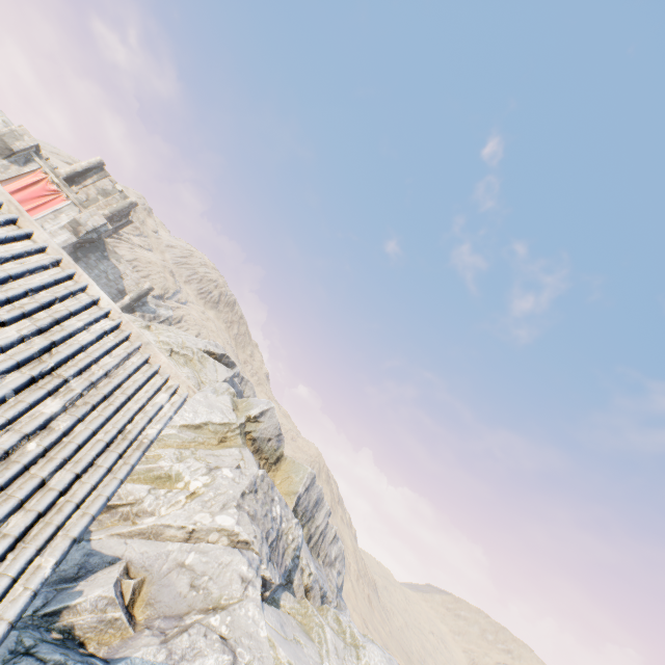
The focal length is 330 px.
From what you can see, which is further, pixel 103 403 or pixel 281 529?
pixel 281 529

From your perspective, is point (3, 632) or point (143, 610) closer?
point (3, 632)

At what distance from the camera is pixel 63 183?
1147 inches

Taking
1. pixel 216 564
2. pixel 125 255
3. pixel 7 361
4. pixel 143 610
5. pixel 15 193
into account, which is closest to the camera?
pixel 7 361

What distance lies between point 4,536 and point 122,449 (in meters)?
1.09

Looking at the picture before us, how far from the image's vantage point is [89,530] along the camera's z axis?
13.1 meters

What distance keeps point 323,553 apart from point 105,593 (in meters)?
23.3

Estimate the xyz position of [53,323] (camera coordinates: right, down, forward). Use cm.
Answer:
(-298, -9, 356)

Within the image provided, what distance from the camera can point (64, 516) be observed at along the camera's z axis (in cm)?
289

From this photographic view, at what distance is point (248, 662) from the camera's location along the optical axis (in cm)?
888

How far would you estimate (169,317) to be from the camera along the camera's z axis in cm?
3734

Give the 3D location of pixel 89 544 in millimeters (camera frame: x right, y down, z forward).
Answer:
(-8363, 7324, 11461)

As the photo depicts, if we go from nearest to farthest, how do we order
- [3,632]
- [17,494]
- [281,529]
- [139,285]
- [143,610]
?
[3,632] → [17,494] → [143,610] → [281,529] → [139,285]

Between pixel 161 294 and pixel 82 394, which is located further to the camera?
pixel 161 294

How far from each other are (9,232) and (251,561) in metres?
12.8

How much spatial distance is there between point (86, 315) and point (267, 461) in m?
25.1

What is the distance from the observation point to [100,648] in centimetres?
826

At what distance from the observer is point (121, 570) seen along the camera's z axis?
404 inches

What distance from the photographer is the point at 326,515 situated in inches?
1139

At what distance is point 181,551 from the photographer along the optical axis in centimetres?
1182

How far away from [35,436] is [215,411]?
2334 cm

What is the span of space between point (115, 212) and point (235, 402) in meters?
25.0

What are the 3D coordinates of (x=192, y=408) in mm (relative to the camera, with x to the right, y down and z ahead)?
(-10258, 5606, 24406)
